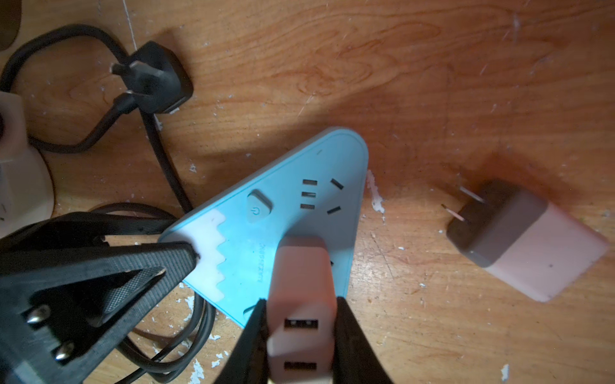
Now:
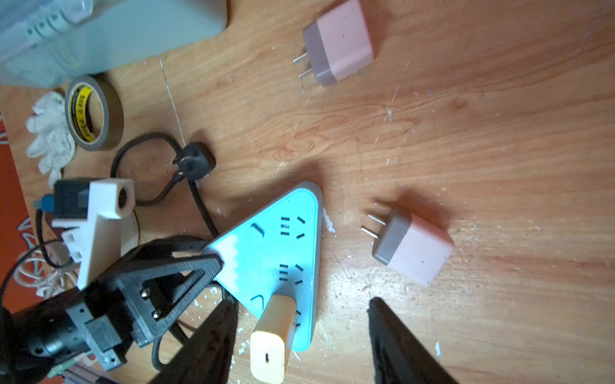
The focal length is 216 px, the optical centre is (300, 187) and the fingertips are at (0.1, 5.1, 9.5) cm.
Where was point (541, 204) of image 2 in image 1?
out of view
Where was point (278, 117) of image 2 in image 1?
[314, 18]
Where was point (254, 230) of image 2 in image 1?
[255, 200]
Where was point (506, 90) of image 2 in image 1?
out of view
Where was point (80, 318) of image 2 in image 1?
out of view
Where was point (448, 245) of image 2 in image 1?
[601, 243]
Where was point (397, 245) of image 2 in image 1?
[515, 238]
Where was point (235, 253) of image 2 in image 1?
[221, 240]
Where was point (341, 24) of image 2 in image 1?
out of view
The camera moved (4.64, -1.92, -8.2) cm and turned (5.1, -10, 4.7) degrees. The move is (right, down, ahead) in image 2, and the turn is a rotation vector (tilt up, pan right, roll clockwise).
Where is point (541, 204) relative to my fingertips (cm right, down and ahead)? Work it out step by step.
Match in image 1: out of view, so can't triangulate
Depth by eye: about 14.7 cm
Right of the camera = (x - centre x) * depth / focal length = (541 - 300) * 14.7 / 216 = 16.4 cm
Down from the camera = (y - centre y) * depth / focal length = (204 - 187) * 14.7 / 216 = 1.2 cm
From the fingertips = (right, down, depth) - fingertips = (16.4, 1.2, 14.7) - (0.1, 5.1, 9.5) = (16.3, -3.9, 5.2) cm
Between the fingers? no
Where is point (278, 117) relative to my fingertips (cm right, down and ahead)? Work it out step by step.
Match in image 1: (314, 18)
Lens distortion: small
Corrected for the turn = (314, 18) rotated by (-5.1, 10, -4.7) degrees = (338, 42)
Parallax in y = 42 - 117 = -75 px
Pixels from centre = 42 - 187 = -145 px
Depth = (focal length * move down - pixels from centre * move ahead) / parallax = (216 * (-1.92) - (-145) * (-8.2)) / (-75) = (-414.72 - 1189) / (-75) = -1603.72 / (-75) = 21.4 cm
Right of the camera: about -2.2 cm
Down from the camera: about -6.4 cm
From the fingertips = (right, down, depth) - fingertips = (-2.2, -6.4, 21.4) - (0.1, 5.1, 9.5) = (-2.3, -11.5, 11.9) cm
Between the fingers? no
